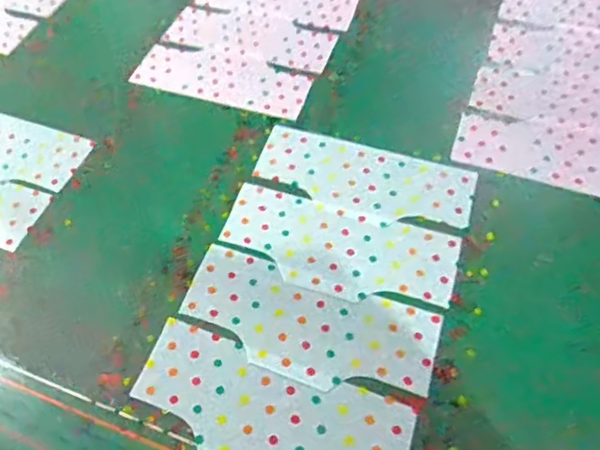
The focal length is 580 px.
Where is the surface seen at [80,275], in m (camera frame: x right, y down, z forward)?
(-0.278, 0.064, 0.701)

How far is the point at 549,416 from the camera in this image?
64.3 cm

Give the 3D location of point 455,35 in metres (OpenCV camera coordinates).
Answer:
(0.258, -0.324, 1.054)

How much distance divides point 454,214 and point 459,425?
0.286m

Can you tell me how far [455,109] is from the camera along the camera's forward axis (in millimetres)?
944

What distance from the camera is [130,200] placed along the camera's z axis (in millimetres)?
780

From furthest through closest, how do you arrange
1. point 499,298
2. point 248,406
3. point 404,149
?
1. point 404,149
2. point 499,298
3. point 248,406

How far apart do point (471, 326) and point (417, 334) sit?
64 millimetres

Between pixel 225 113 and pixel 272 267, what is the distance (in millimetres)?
302

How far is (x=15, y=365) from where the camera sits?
62.1 cm

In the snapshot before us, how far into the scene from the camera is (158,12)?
1.069 metres

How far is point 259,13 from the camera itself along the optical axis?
3.569ft

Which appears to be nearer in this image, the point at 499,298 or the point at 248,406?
the point at 248,406

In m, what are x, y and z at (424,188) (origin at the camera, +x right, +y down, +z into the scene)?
(0.166, -0.050, 0.835)

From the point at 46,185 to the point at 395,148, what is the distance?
51.3cm

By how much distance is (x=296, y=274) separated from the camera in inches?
28.60

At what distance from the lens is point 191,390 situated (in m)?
0.621

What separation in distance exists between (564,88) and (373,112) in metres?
0.303

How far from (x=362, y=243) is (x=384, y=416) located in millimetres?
225

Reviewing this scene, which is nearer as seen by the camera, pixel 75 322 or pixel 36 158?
pixel 75 322

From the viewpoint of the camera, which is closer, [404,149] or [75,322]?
[75,322]

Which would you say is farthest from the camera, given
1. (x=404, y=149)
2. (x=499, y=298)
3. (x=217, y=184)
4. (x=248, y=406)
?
(x=404, y=149)

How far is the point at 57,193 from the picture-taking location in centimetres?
78.0
